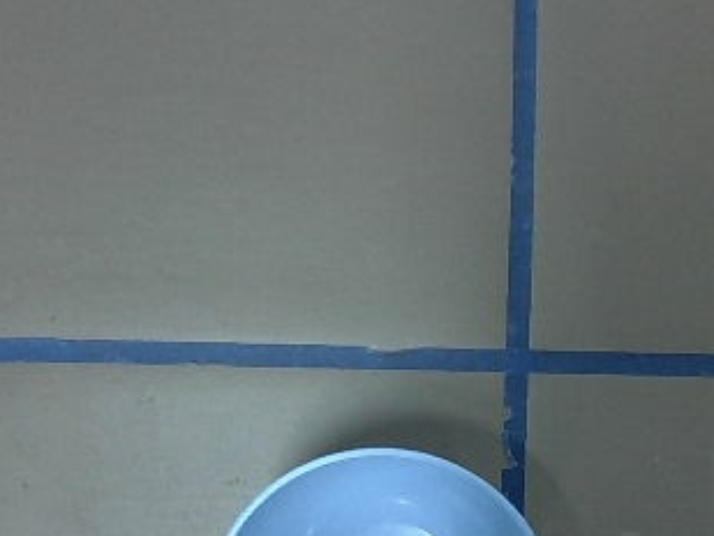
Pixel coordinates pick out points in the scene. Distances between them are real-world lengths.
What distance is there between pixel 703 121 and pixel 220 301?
219mm

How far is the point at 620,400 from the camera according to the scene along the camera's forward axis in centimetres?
44.8

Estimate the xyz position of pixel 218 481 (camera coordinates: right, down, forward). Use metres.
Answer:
(-0.060, 0.093, 0.468)

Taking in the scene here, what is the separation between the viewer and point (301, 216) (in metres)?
0.464

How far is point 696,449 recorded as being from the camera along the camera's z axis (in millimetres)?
443

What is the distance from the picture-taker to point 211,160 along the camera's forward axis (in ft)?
1.536

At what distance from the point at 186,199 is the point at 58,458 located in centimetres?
12.4

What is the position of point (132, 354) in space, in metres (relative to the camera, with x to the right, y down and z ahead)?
(-0.095, 0.038, 0.471)

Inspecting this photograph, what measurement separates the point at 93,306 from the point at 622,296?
0.740 feet

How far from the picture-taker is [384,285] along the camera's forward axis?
460 mm

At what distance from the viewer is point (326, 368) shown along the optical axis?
0.463 meters

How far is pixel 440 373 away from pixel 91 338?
15.0 cm

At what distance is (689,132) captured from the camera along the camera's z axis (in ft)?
1.464

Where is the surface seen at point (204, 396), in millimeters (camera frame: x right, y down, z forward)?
(-65, 55, 468)

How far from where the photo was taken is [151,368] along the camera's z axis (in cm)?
47.0

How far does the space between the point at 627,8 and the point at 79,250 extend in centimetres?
25.3

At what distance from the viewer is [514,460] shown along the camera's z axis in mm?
454

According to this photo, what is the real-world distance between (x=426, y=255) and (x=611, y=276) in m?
0.079
